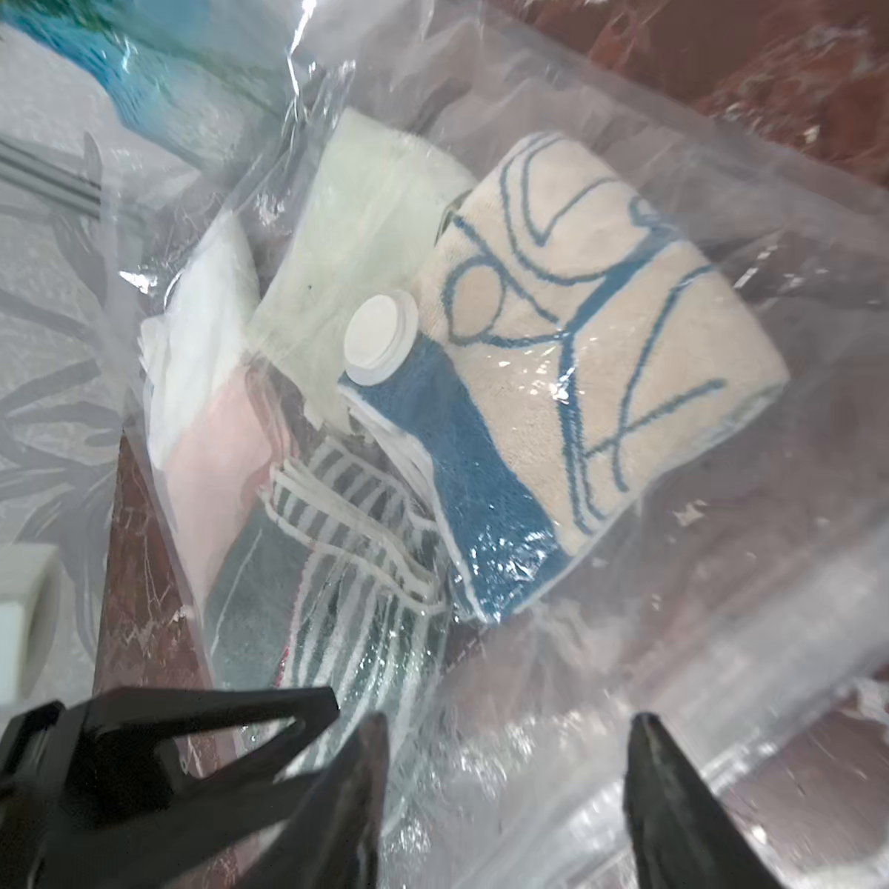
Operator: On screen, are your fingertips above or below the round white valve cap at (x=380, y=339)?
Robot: below
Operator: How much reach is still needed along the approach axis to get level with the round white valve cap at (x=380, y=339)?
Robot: 0.211 meters
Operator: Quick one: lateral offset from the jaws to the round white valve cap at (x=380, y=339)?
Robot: left: 0.073 meters
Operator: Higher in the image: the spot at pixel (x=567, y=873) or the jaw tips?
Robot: the jaw tips
